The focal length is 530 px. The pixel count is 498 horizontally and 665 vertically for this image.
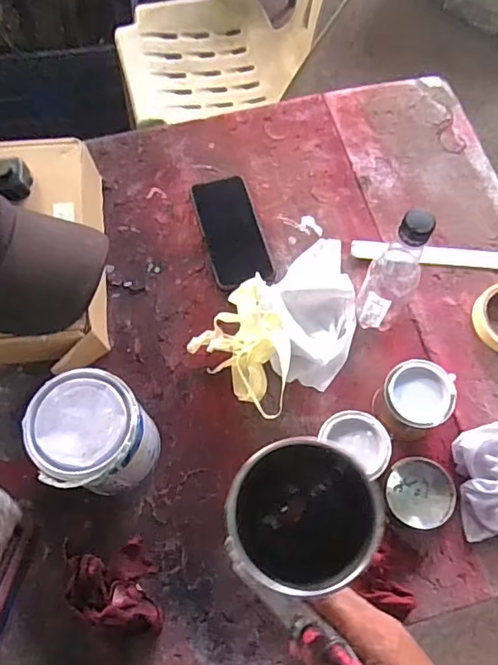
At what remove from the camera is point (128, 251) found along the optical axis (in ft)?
2.311

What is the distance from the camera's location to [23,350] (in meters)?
0.561

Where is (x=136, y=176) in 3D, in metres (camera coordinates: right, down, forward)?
(-0.156, -0.215, 0.756)

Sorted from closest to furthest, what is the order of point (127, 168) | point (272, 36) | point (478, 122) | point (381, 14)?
point (127, 168), point (272, 36), point (478, 122), point (381, 14)

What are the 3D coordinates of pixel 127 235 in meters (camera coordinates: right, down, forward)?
(-0.160, -0.127, 0.713)

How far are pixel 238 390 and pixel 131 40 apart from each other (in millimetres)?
964

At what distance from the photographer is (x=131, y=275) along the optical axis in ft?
2.269

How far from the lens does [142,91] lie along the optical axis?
1171 millimetres

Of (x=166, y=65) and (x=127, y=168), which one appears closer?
(x=127, y=168)

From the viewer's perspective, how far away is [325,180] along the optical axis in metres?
0.755

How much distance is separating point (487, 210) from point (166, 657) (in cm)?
68.9

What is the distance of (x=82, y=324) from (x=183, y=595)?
30.9cm

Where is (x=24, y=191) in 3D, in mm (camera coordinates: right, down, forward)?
(-266, -166, 648)

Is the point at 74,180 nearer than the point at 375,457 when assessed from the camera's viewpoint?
No

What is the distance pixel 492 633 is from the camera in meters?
1.087

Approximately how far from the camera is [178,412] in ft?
2.012

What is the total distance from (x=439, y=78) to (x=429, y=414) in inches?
22.70

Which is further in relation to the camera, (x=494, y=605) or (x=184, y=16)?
(x=184, y=16)

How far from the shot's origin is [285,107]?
80.1 cm

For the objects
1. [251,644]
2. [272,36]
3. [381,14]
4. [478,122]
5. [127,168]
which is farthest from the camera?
[381,14]

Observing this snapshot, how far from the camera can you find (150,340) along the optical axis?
65.5 centimetres

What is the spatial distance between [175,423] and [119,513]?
11.6cm

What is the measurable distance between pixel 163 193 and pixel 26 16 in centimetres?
95.1
